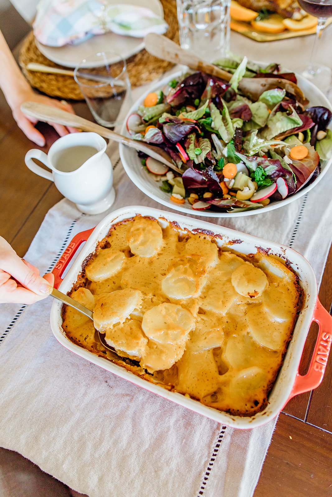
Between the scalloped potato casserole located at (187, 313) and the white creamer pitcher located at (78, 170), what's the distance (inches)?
9.1
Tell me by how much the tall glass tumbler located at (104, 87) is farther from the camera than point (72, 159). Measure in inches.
4.3
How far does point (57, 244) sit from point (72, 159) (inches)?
5.0
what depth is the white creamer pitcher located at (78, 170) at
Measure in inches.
21.0
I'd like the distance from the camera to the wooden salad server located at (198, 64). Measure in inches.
25.2
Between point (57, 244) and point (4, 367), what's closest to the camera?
point (4, 367)
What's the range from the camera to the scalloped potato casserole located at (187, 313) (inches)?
18.5
